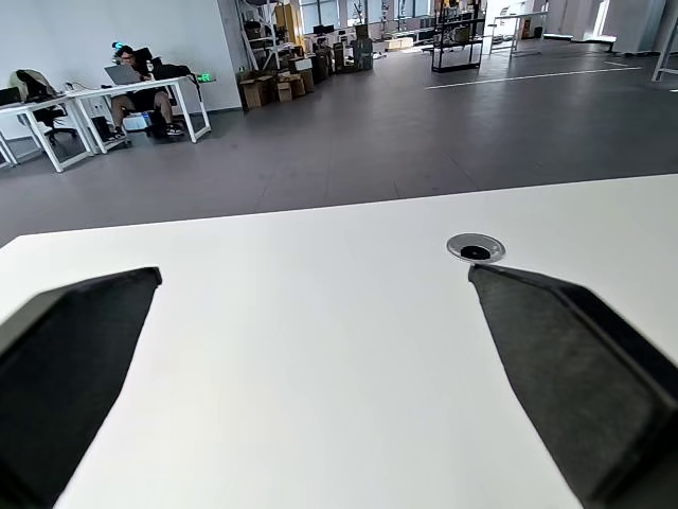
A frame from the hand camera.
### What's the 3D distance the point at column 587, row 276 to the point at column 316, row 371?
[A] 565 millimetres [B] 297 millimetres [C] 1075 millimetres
[B] 297 millimetres

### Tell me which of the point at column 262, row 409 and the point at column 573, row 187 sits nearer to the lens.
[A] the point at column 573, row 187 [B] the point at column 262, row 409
[B] the point at column 262, row 409

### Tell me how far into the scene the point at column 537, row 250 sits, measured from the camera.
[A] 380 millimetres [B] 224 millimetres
[A] 380 millimetres

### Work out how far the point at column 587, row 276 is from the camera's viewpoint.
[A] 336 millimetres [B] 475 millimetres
[A] 336 millimetres

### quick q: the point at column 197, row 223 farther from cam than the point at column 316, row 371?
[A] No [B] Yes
[B] Yes

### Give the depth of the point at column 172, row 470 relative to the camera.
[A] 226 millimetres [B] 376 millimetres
[A] 226 millimetres

